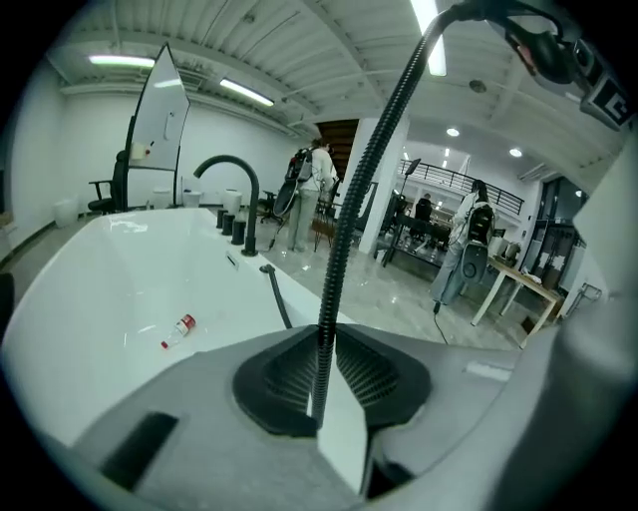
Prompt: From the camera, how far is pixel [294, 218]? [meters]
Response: 1.92

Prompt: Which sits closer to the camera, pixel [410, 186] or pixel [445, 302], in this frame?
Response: pixel [445, 302]

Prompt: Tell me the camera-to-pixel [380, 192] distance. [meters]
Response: 2.47

